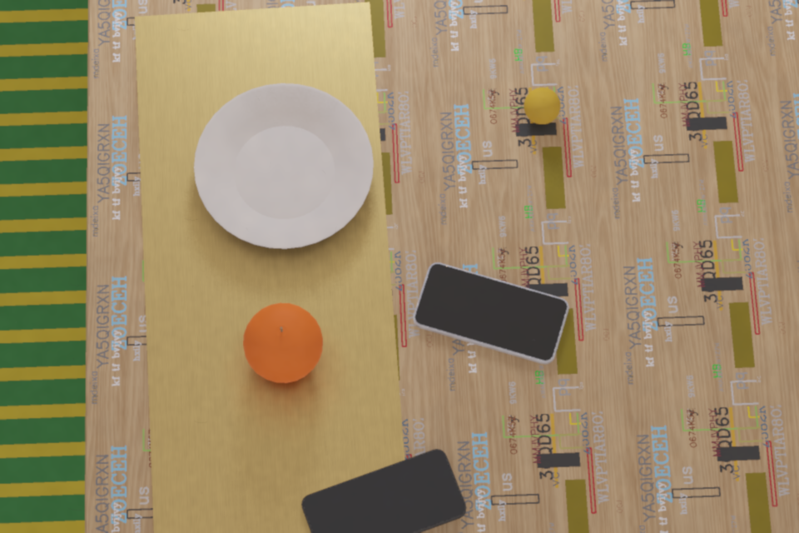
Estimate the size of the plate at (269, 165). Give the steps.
Physical span ≈ 19.0 cm
Opposite edges: (194, 165), (372, 165)
Span in pixels = 372 - 194 = 178 px
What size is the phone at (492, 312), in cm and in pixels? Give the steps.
Physical span ≈ 15.4 cm
Opposite edges: (421, 292), (561, 333)
Span in pixels = sqrt((561 - 421)^2 + (333 - 292)^2) = 146 px
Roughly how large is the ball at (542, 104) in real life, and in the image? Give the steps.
Physical span ≈ 3.8 cm
Opposite edges: (529, 118), (554, 93)
Span in pixels = sqrt((554 - 529)^2 + (118 - 93)^2) = 35 px
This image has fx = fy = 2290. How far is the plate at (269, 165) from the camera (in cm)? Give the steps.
Distance from the camera = focal length * physical span / span in pixels = 2290 * 19.0 / 178 = 244.4 cm
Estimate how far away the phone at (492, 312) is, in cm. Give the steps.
Distance from the camera = focal length * physical span / span in pixels = 2290 * 15.4 / 146 = 241.5 cm
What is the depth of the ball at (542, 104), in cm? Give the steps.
Distance from the camera = focal length * physical span / span in pixels = 2290 * 3.8 / 35 = 248.6 cm
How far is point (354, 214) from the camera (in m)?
2.42
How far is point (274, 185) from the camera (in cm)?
245.0
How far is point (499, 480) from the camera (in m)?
2.34
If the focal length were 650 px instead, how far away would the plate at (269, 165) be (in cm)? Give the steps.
Distance from the camera = focal length * physical span / span in pixels = 650 * 19.0 / 178 = 69.4 cm
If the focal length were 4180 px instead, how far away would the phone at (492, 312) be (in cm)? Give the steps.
Distance from the camera = focal length * physical span / span in pixels = 4180 * 15.4 / 146 = 440.9 cm
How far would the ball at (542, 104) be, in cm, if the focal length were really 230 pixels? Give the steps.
Distance from the camera = focal length * physical span / span in pixels = 230 * 3.8 / 35 = 25.0 cm
